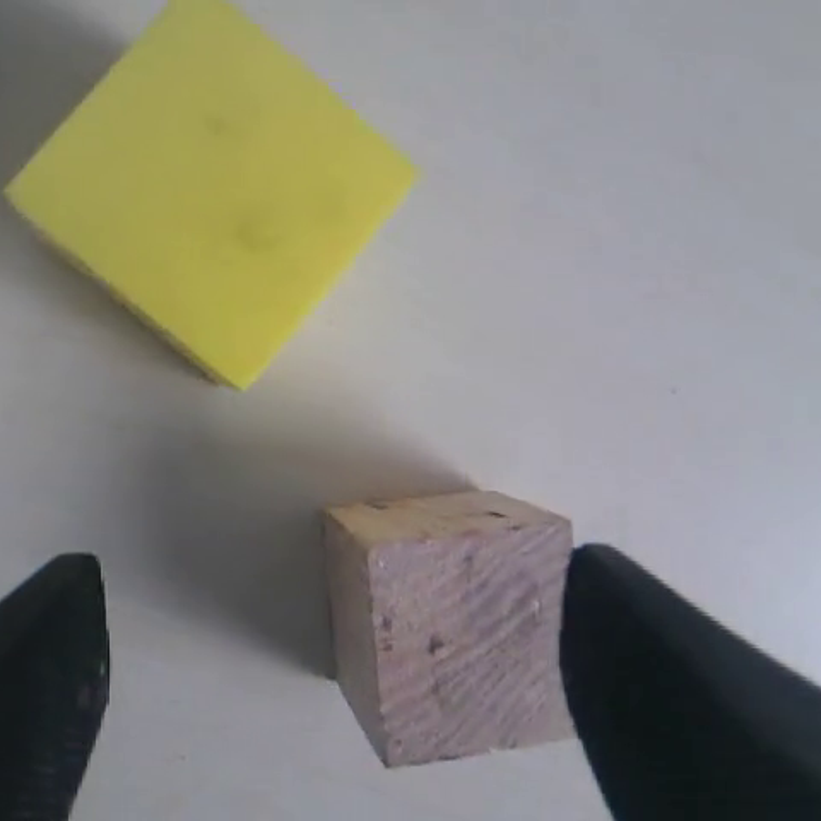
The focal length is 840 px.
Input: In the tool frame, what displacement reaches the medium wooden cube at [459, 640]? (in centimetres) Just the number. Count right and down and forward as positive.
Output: 2.9, 4.6, 5.4
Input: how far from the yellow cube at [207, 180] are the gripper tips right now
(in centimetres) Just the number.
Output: 9.1
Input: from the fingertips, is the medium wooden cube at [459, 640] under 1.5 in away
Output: nope
